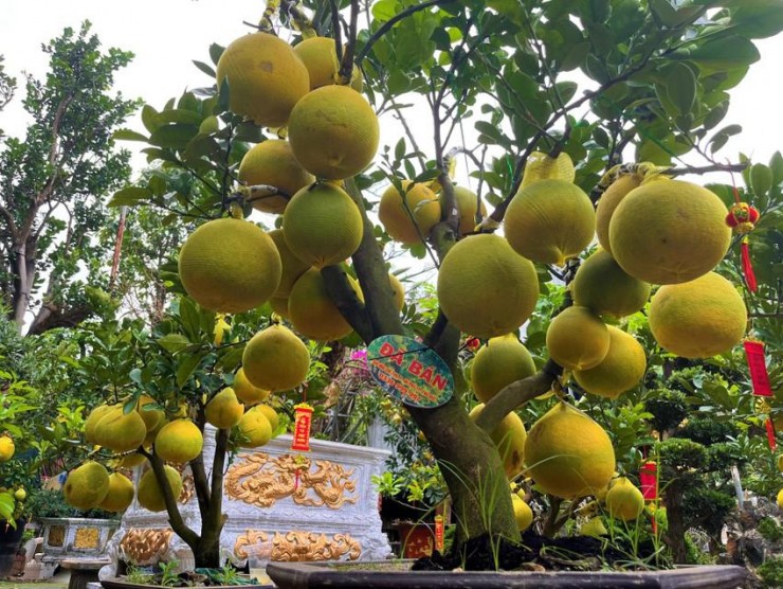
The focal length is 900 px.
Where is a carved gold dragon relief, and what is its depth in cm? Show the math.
Location: (284, 482)
Opposite edges: (225, 477), (356, 485)
Size in pixels = √((356 − 225)² + (485 − 477)²) = 131 px
Actual size ≈ 60.2 cm
Depth = focal length × actual size / size in pixels = 900 × 60.2 / 131 = 413.6 cm
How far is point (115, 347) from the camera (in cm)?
256.8
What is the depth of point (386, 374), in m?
1.437
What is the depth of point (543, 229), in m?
1.332
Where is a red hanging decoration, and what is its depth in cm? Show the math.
Location: (744, 227)
Opposite edges: (734, 188), (751, 291)
Size in pixels = √((751 − 734)² + (291 − 188)²) = 104 px
Actual size ≈ 16.9 cm
Depth = focal length × actual size / size in pixels = 900 × 16.9 / 104 = 146.2 cm
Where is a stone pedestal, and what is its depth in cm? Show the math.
Location: (272, 509)
Opposite edges: (115, 534), (376, 492)
Size in pixels = √((376 − 115)² + (534 − 492)²) = 264 px
Actual size ≈ 121.1 cm
Depth = focal length × actual size / size in pixels = 900 × 121.1 / 264 = 412.8 cm
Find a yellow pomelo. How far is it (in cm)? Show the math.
Location: (669, 232)
Opposite edges: (609, 237), (727, 226)
Size in pixels = √((727 − 609)² + (237 − 226)²) = 119 px
Actual size ≈ 16.6 cm
Depth = focal length × actual size / size in pixels = 900 × 16.6 / 119 = 125.5 cm
